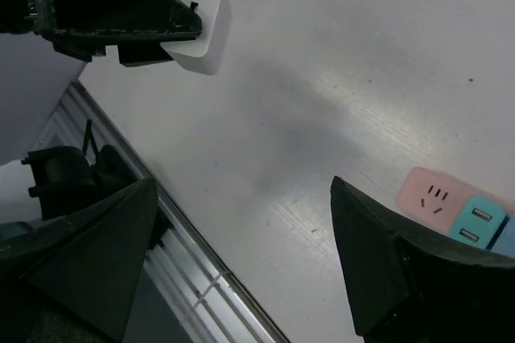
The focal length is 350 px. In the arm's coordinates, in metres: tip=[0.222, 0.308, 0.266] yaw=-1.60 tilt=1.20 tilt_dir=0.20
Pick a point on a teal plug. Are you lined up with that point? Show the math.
Teal plug: pixel (480, 218)
Going straight down, the gripper lands at: (378, 215)
Offset right in the picture ≈ 0.089 m
Offset up in the picture ≈ -0.008 m
Picture right, in the arm's axes = (cos(yaw), sin(yaw)) = (cos(-1.60), sin(-1.60)) = (-0.029, -1.000)
Picture up, in the arm's axes = (-sin(yaw), cos(yaw)) = (1.000, -0.029)
Move = offset right × picture right + offset up × picture up = 0.089 × (-0.029, -1.000) + (-0.008) × (1.000, -0.029) = (-0.011, -0.089) m
Goal = tip + move = (0.222, 0.308) + (-0.011, -0.089) = (0.211, 0.219) m
Distance to move = √((-0.011)² + (-0.089)²) = 0.090 m
Lined up (within 0.02 m)? 0.090 ≥ 0.02, so no
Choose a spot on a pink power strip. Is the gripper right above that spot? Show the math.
Pink power strip: pixel (433, 198)
Going straight down, the gripper lands at: (378, 215)
Offset right in the picture ≈ 0.057 m
Offset up in the picture ≈ 0.013 m
Picture right, in the arm's axes = (cos(yaw), sin(yaw)) = (cos(-1.60), sin(-1.60)) = (-0.029, -1.000)
Picture up, in the arm's axes = (-sin(yaw), cos(yaw)) = (1.000, -0.029)
Move = offset right × picture right + offset up × picture up = 0.057 × (-0.029, -1.000) + 0.013 × (1.000, -0.029) = (0.011, -0.057) m
Goal = tip + move = (0.222, 0.308) + (0.011, -0.057) = (0.233, 0.251) m
Distance to move = √(0.011² + (-0.057)²) = 0.058 m
Lined up (within 0.02 m)? 0.058 ≥ 0.02, so no
